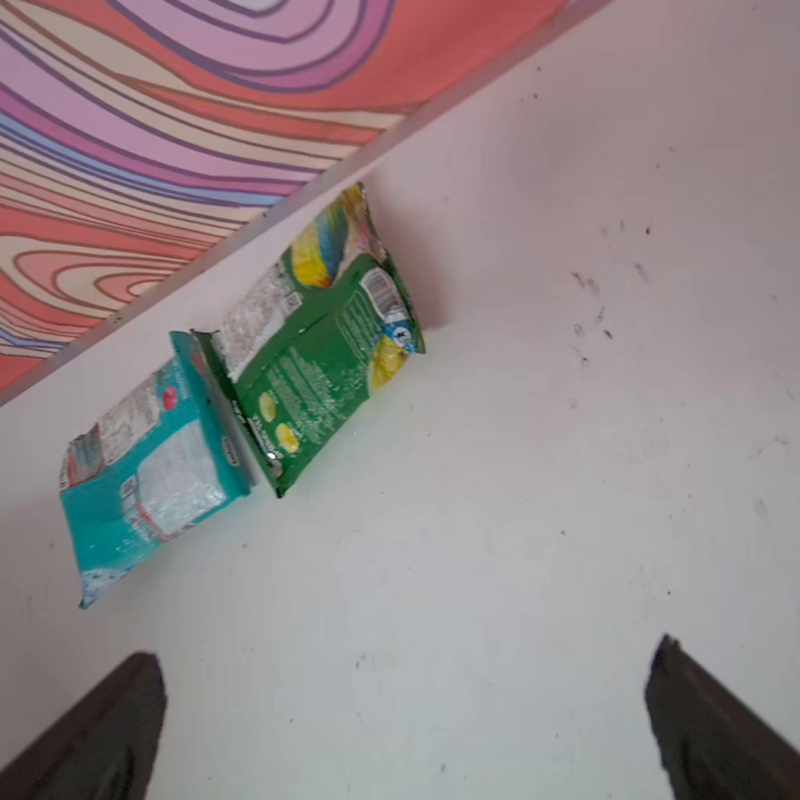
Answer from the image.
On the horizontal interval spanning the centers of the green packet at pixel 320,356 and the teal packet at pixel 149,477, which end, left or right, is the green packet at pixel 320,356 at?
right
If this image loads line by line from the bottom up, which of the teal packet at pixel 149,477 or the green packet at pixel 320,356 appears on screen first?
the teal packet
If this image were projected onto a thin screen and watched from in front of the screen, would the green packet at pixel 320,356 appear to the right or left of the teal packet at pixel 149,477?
right
